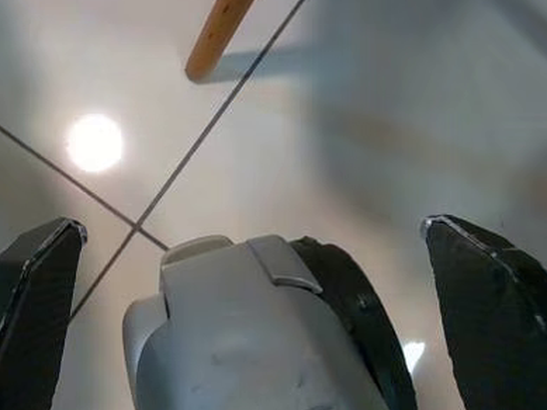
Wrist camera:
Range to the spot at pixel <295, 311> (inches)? It's about 6.9 inches away.
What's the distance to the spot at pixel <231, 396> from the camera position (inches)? The spot at pixel <231, 396> sits about 5.7 inches away.
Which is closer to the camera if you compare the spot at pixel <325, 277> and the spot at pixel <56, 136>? That would be the spot at pixel <325, 277>.
